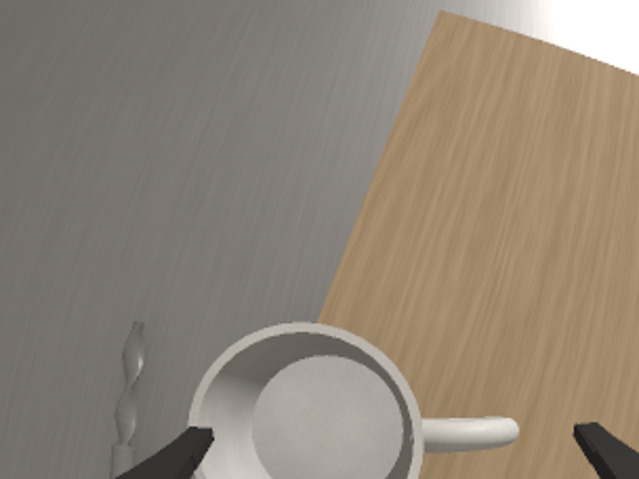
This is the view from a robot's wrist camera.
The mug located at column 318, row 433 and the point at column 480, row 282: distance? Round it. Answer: 10 centimeters
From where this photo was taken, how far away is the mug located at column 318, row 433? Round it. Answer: 21 centimeters
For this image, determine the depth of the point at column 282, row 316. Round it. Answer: 24 centimeters
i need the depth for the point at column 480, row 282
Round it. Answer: 23 centimeters
